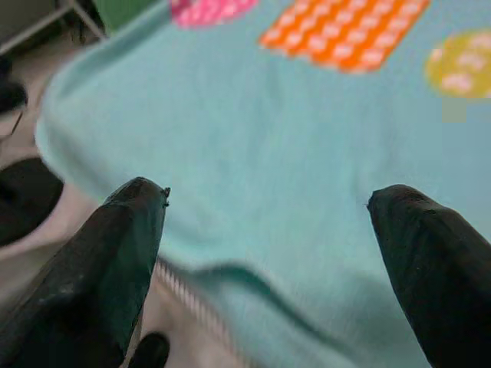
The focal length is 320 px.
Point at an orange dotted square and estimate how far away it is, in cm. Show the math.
Position in the image: (347, 34)
Edge pixels: (261, 36), (403, 36)
Apparent size = 403 - 261 = 142 px
Actual size ≈ 13.7 cm
Depth = focal length · actual size / apparent size = 320 · 13.7 / 142 = 30.9 cm
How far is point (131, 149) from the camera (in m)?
0.274
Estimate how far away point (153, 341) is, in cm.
63.7
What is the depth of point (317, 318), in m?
0.163
